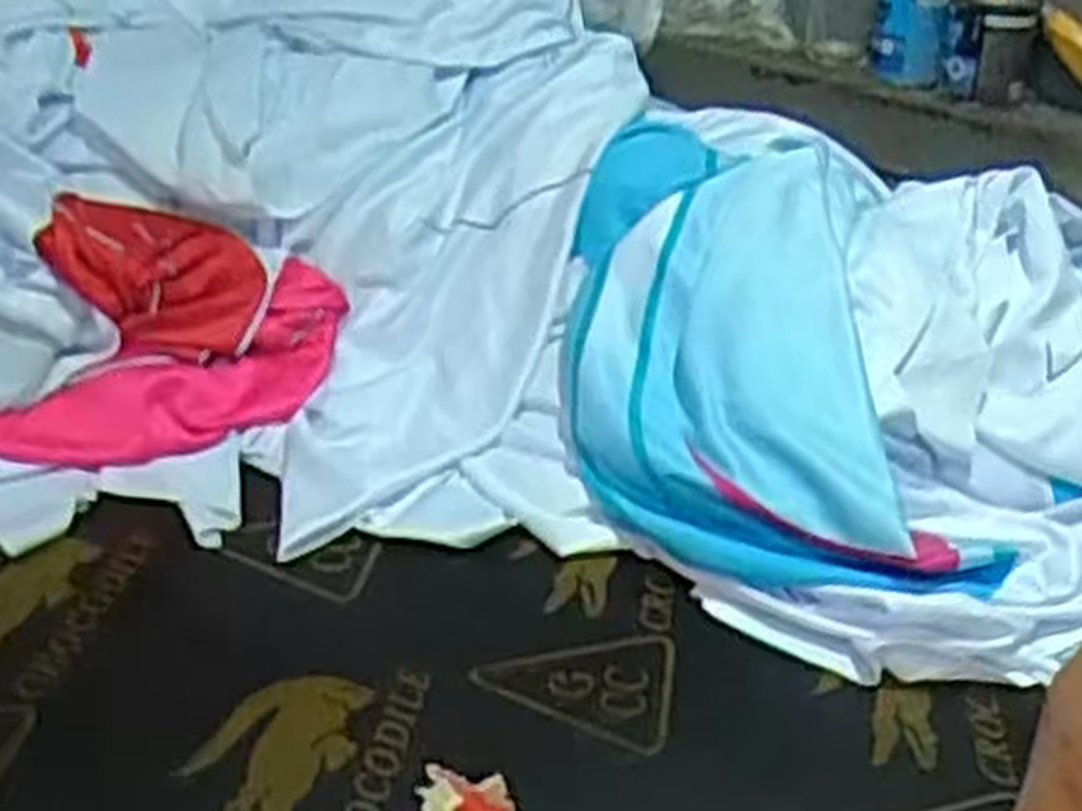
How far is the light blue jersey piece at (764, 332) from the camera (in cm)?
76.0
